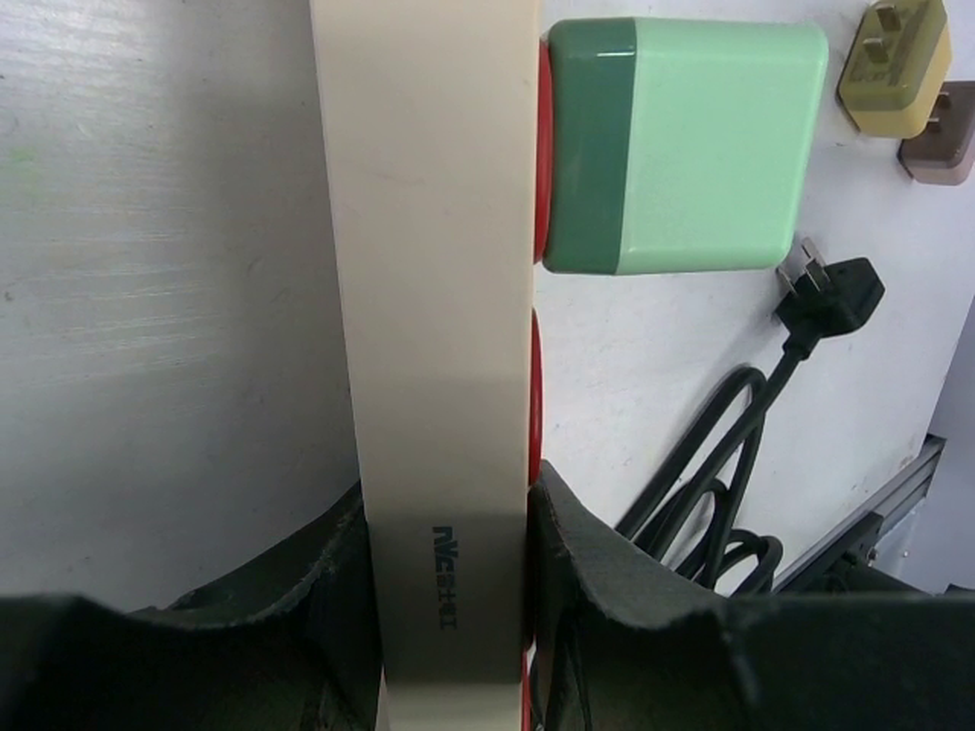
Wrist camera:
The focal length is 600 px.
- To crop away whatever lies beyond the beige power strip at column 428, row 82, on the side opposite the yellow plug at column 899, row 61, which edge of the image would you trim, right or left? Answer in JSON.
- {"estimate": "left"}
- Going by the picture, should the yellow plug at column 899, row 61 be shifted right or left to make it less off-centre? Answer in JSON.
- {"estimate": "left"}
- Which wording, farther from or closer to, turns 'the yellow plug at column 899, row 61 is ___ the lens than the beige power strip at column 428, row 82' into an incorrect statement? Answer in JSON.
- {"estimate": "closer to"}
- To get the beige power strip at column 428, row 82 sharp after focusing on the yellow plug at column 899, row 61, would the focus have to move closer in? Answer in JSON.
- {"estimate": "yes"}
